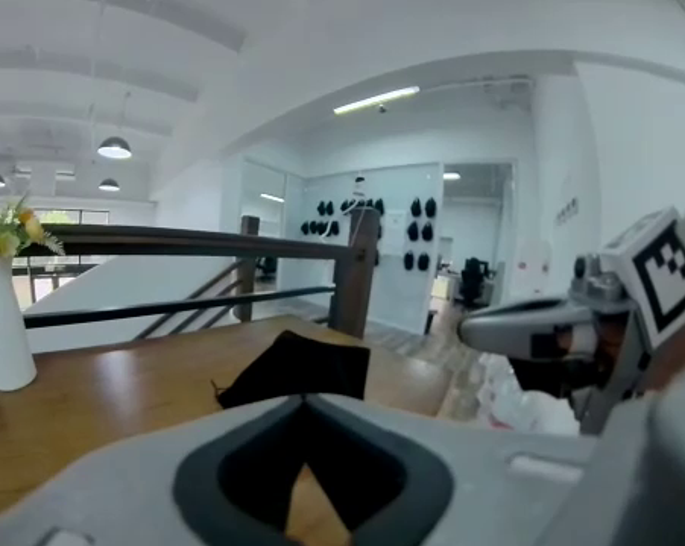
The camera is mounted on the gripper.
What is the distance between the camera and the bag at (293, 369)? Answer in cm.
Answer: approx. 44.2cm
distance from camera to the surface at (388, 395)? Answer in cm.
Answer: approx. 43.7cm
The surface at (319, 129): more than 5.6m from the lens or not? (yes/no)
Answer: no
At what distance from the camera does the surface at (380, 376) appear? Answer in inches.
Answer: approx. 19.8in
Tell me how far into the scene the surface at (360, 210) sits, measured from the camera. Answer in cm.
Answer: approx. 148.4cm
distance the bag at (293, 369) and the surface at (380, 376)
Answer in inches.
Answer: approx. 7.9in
